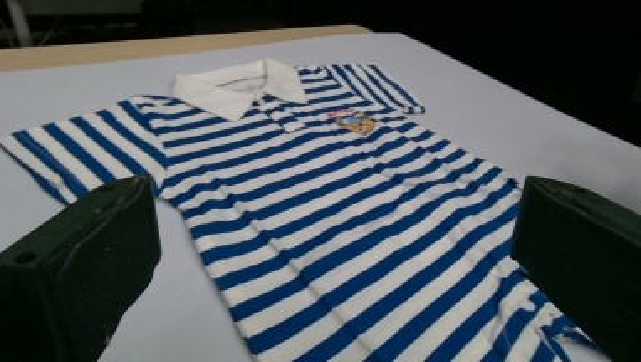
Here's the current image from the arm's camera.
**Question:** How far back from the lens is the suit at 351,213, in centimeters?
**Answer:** 25.9

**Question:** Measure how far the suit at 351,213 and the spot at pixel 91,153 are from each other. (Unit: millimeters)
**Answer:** 190

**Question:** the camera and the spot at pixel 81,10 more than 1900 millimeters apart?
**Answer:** no

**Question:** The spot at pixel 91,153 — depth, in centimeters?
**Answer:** 25.3

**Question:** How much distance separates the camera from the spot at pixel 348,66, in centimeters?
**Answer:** 46.7

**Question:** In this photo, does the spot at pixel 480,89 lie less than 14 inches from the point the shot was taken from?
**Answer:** no

